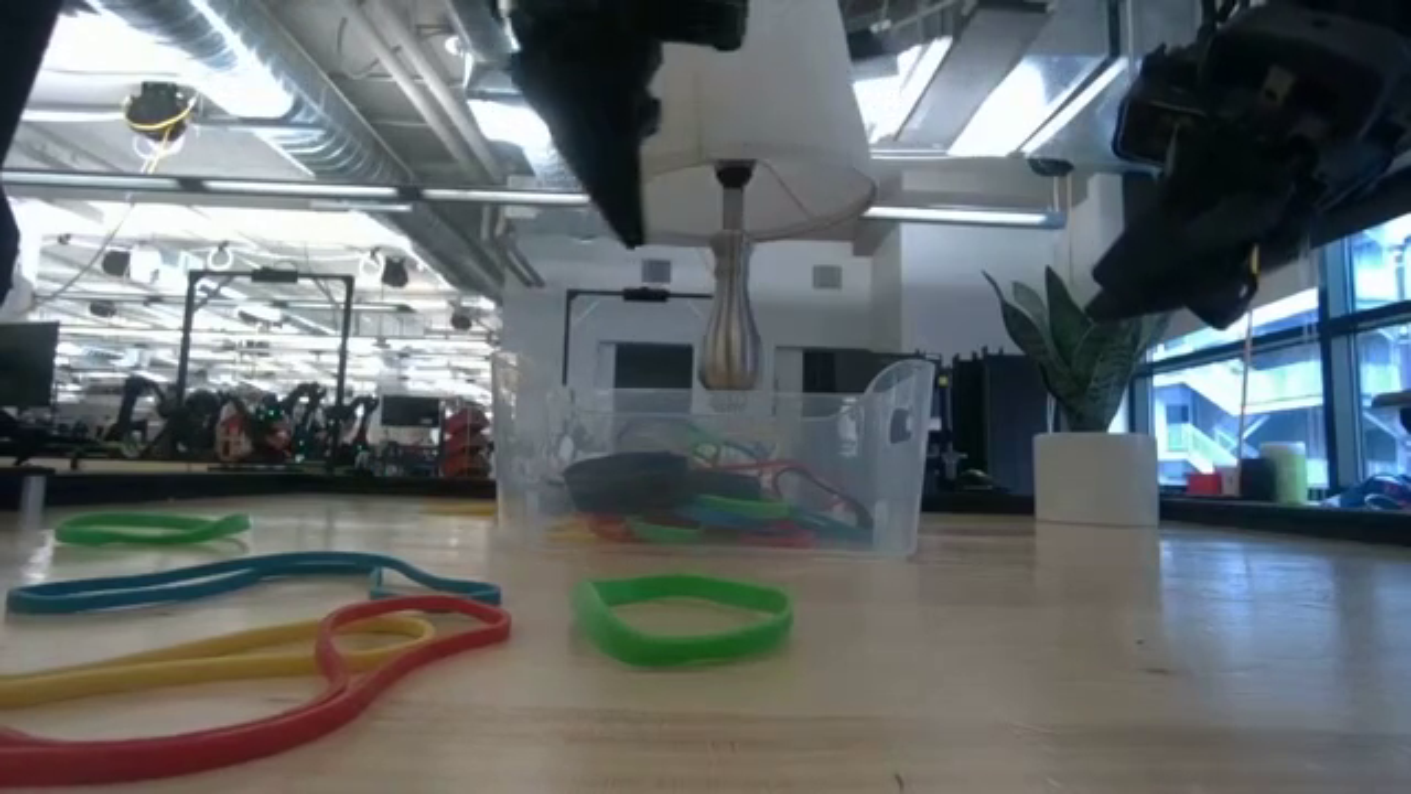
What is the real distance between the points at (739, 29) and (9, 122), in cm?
39.6
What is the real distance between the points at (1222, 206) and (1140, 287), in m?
0.057
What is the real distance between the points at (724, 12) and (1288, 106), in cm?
24.2
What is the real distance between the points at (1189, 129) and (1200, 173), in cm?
2.1
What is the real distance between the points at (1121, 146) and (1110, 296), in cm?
10.1
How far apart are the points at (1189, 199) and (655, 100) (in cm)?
25.4
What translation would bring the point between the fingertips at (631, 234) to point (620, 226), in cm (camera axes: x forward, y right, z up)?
-1.4, -0.4, 0.1
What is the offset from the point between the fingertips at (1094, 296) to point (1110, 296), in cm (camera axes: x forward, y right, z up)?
1.3, 1.5, 0.2
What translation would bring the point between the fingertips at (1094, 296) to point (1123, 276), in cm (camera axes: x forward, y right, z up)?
-2.2, 0.2, 0.6
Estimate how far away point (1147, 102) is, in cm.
37.3
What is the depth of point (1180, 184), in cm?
33.1
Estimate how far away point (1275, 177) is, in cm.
30.0
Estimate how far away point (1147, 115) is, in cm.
38.0
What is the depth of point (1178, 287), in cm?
36.5
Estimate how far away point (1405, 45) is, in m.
0.328
